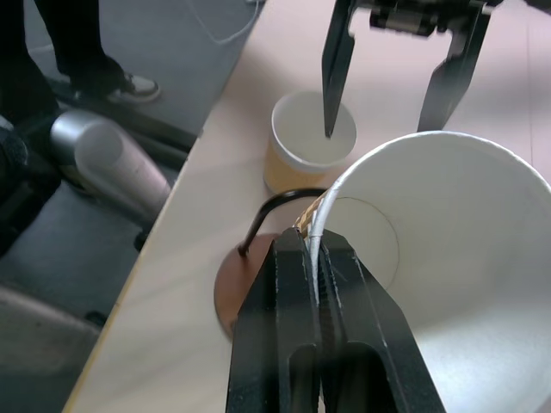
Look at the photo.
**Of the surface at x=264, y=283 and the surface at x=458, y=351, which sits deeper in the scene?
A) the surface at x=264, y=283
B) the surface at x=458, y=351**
B

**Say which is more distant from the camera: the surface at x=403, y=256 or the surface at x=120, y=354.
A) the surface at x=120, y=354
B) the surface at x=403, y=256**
A

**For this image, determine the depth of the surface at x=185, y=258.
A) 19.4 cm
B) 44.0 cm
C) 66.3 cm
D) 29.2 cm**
D

